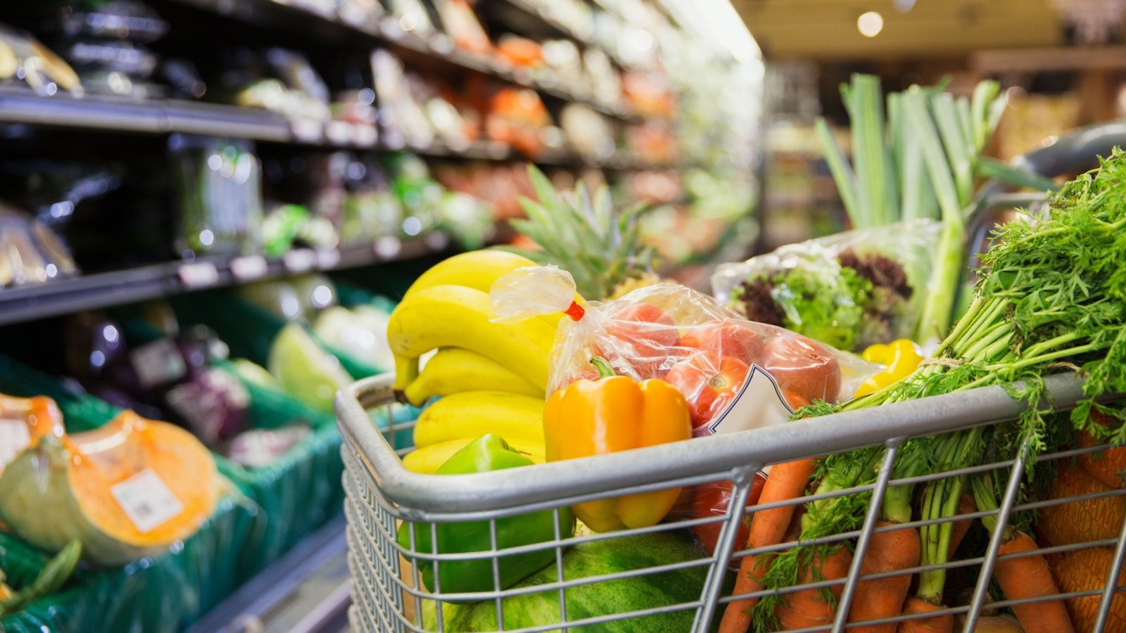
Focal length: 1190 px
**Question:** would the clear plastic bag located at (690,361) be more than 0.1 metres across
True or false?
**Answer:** true

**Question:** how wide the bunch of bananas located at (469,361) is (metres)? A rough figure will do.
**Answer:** About 0.13 metres across.

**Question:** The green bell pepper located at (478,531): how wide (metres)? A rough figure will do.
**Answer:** Just about 0.08 metres.

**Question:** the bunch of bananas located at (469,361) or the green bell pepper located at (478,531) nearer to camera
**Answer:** The closer one is the green bell pepper.

